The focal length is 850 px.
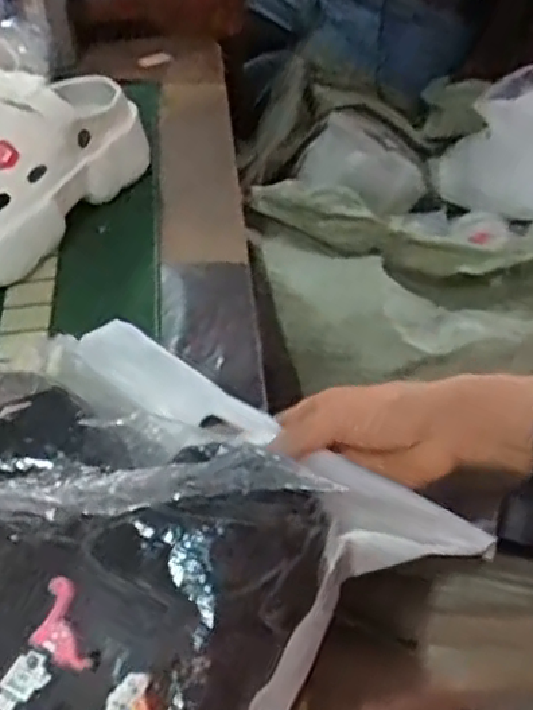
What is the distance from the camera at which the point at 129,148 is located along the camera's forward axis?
792 mm

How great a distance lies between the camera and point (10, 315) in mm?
682

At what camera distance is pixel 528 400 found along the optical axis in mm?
463

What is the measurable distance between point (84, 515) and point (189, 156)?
1.714ft

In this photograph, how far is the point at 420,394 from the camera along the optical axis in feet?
1.56

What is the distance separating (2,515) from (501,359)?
50.0 centimetres

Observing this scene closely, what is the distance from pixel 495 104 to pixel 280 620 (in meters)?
0.92

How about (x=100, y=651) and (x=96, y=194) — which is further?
(x=96, y=194)

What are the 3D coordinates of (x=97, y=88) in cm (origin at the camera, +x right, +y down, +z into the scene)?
(-15.5, -24.4, 78.3)

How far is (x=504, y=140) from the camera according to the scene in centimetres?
119.9

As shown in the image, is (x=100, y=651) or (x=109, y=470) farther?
(x=109, y=470)

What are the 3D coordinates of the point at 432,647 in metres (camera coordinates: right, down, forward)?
(0.186, 0.328, 0.953)

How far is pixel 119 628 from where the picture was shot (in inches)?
14.10

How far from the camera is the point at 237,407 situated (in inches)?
20.96

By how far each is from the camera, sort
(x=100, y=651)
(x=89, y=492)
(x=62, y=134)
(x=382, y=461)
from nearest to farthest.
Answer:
1. (x=100, y=651)
2. (x=89, y=492)
3. (x=382, y=461)
4. (x=62, y=134)

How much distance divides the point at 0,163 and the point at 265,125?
2.167 feet

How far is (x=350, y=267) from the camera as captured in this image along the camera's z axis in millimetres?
835

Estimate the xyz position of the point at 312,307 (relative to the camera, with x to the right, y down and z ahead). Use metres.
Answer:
(0.041, -0.042, 0.768)

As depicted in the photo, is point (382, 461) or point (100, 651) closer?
point (100, 651)

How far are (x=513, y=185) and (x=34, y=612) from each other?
3.589 feet

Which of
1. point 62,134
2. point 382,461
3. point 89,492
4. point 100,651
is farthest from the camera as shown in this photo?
point 62,134

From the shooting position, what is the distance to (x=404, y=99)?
1.33 meters

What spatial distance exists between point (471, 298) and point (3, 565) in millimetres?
686
